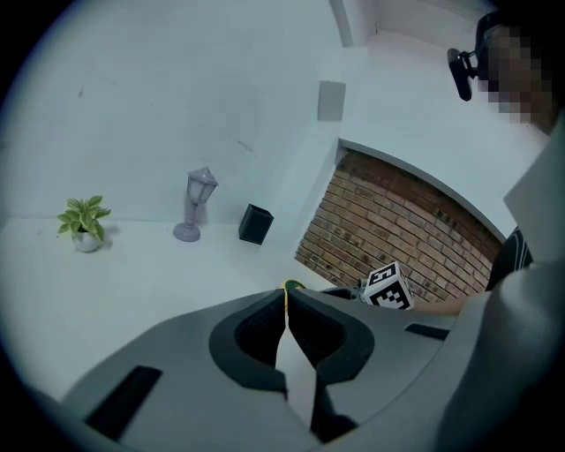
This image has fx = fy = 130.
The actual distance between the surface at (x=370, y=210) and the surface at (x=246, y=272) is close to 75.6 centimetres.
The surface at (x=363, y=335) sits 4.1 centimetres from the camera.
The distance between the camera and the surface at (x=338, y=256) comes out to 78.9 centimetres.
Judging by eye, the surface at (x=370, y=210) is 71.2 centimetres from the camera.
